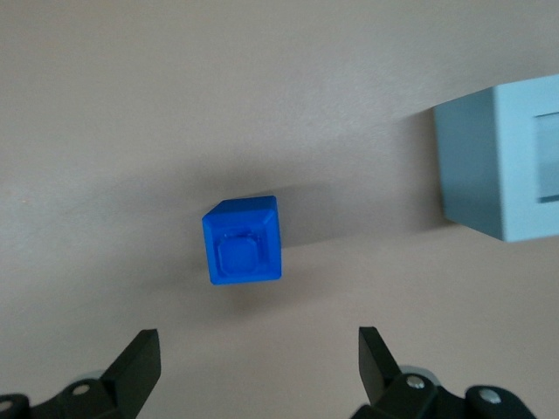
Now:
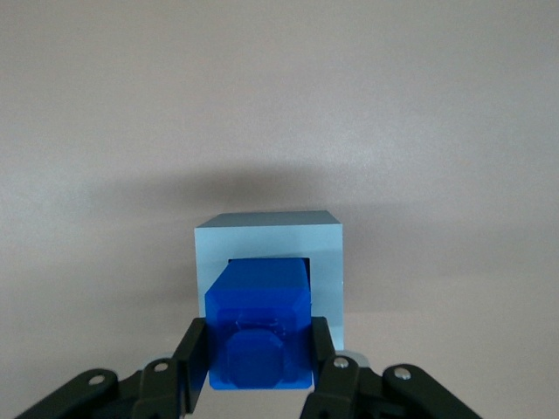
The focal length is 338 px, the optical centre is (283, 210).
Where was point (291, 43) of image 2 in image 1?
out of view
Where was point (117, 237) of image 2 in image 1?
[324, 147]
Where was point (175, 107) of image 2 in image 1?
out of view
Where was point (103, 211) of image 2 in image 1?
[307, 121]
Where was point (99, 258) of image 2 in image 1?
[306, 174]
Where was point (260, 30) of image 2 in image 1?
out of view
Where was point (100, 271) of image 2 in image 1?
[308, 188]
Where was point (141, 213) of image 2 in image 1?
[348, 116]
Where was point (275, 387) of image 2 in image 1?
moved
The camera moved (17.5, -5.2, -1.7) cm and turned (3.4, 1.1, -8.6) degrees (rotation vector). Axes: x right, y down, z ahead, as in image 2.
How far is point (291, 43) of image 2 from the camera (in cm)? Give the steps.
In image 1: out of view, so can't triangulate
Depth by eye ≈ 26.9 cm
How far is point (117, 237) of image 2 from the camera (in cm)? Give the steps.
In image 1: (324, 147)
Lens distortion: small
With the camera's turn undone = (324, 147) rotated by (-3.4, -1.1, 8.6) degrees = (324, 174)
Shift in x = 324 - 117 = 207 px
Pixels from centre = 324 - 283 = 41 px
Depth = (focal length * move right - pixels from centre * move ahead) / shift = (338 * 17.5 - 41 * (-1.7)) / 207 = (5915 - (-69.7)) / 207 = 5984.7 / 207 = 28.9 cm
